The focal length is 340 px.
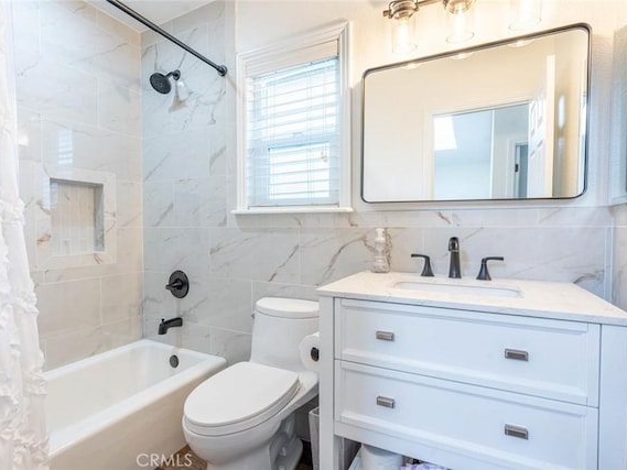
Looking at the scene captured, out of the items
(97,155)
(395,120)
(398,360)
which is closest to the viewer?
(398,360)

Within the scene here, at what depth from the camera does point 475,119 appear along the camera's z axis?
141cm

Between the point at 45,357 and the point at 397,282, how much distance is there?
73.2 inches

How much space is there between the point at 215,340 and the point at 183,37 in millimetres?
1896

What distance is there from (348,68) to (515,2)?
0.69m

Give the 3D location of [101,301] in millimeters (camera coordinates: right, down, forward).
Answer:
(-1306, 407, 2045)

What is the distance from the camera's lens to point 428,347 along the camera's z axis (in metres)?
1.04

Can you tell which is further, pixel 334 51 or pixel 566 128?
pixel 334 51

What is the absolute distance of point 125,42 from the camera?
7.06 ft

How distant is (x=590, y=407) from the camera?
871 millimetres

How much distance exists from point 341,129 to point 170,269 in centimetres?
140

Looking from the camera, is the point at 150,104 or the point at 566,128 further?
the point at 150,104

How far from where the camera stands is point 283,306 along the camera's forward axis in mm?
1684

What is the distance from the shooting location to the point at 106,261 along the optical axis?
6.80 feet

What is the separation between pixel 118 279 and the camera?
7.03 feet

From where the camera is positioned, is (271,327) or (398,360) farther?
(271,327)

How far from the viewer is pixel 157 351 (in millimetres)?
2190

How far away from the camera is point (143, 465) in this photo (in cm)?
152

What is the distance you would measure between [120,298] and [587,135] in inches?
99.8

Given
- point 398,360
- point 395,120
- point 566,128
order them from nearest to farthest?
point 398,360, point 566,128, point 395,120

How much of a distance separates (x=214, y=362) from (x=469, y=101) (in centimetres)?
185

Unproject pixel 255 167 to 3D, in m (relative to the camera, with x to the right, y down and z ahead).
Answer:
(-0.34, -0.38, 1.92)

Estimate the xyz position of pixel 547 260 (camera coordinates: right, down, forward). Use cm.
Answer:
(90, 10, 133)
